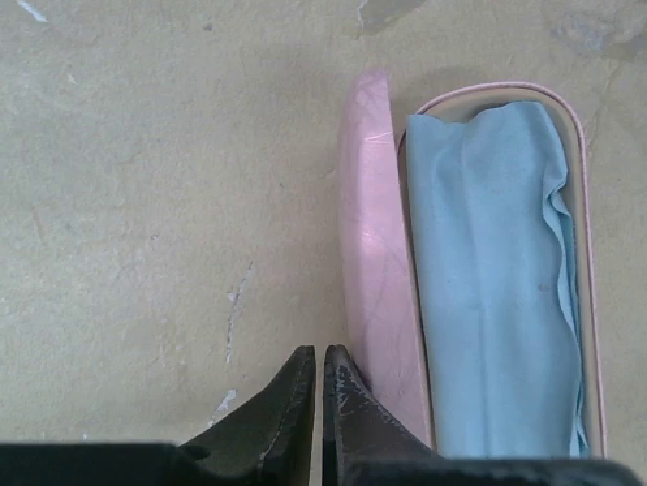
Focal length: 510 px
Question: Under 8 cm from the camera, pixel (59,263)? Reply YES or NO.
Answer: NO

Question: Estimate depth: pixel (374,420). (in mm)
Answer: Roughly 91 mm from the viewpoint.

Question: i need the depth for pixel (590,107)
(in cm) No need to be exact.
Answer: Looks like 19 cm.

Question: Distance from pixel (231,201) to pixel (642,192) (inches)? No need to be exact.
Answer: I get 6 in.

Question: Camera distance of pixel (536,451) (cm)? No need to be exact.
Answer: Approximately 18 cm.

